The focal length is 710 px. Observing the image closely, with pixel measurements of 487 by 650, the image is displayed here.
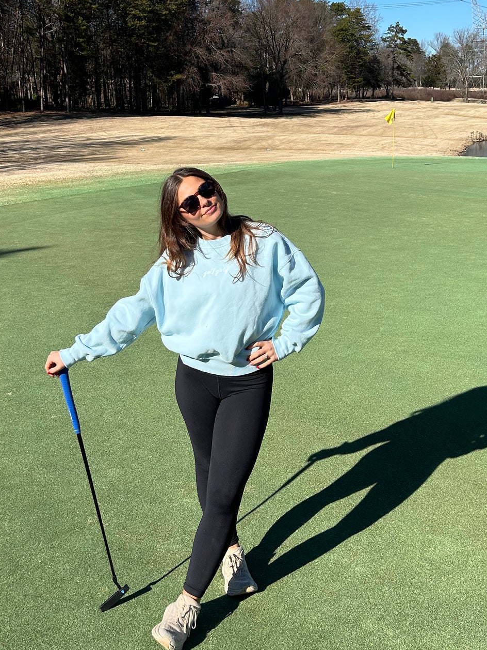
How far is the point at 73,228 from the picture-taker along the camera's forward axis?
11.1m

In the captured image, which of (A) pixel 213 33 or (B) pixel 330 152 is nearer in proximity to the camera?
(B) pixel 330 152

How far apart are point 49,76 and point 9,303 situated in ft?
176

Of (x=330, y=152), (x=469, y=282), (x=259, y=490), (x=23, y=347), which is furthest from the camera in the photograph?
(x=330, y=152)

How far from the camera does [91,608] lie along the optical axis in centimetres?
309

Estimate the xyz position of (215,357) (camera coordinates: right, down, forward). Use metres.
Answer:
(-0.11, 0.12, 2.76)

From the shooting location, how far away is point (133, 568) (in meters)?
3.34

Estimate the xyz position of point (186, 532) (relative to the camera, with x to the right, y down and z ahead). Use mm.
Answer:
(-273, 998, 3593)

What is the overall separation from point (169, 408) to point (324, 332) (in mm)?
1855

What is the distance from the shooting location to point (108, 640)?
2923 millimetres

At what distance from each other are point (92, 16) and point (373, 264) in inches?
1789

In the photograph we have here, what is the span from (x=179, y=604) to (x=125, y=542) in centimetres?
70

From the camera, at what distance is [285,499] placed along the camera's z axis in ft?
12.7

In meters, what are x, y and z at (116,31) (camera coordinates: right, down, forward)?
(-9.02, -20.81, 49.22)

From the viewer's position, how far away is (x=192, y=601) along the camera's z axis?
290 cm

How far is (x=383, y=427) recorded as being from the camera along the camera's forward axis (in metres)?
4.55

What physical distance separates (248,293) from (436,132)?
145 ft

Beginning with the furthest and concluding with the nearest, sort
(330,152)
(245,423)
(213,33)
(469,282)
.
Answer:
(213,33)
(330,152)
(469,282)
(245,423)

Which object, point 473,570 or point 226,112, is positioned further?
point 226,112

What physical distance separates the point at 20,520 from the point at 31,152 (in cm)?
2902

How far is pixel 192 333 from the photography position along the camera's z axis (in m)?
2.77

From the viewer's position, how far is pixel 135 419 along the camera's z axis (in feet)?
15.6
